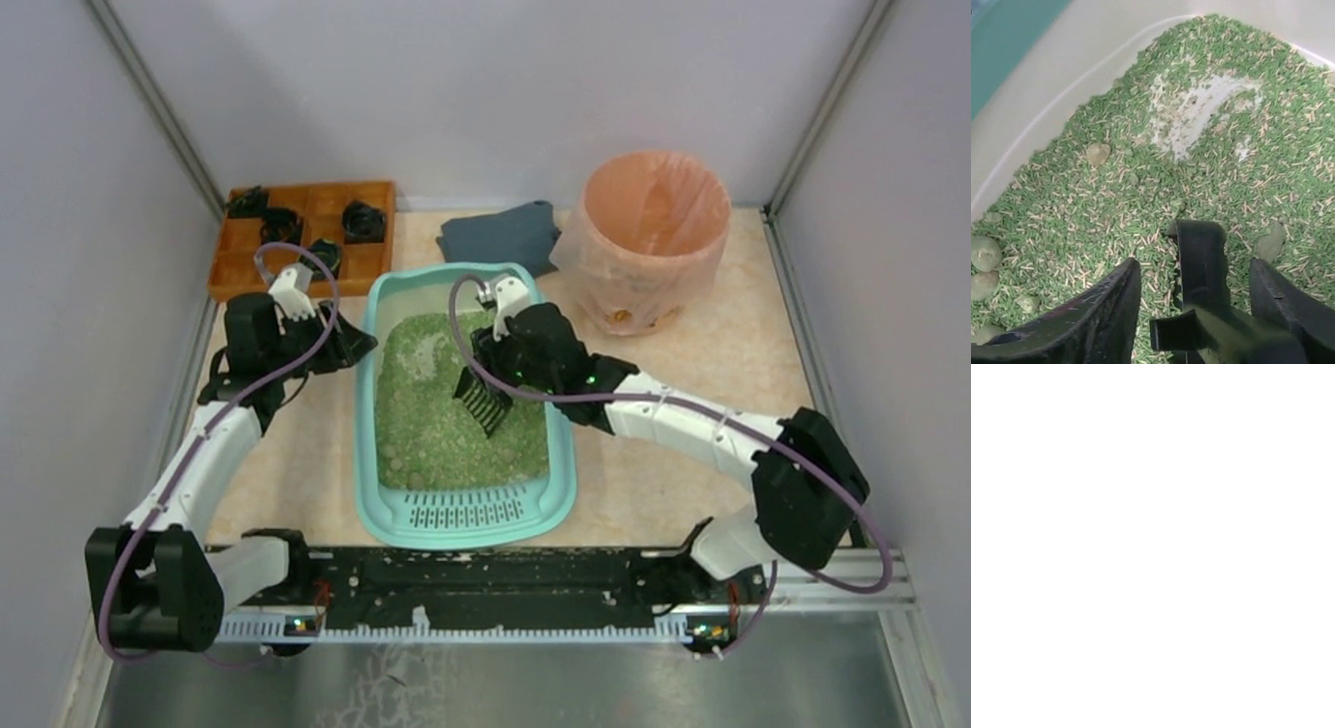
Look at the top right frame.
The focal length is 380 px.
Report fingertip-to-litter at <1314, 172> range. Measure in mm. No need to be exact.

175

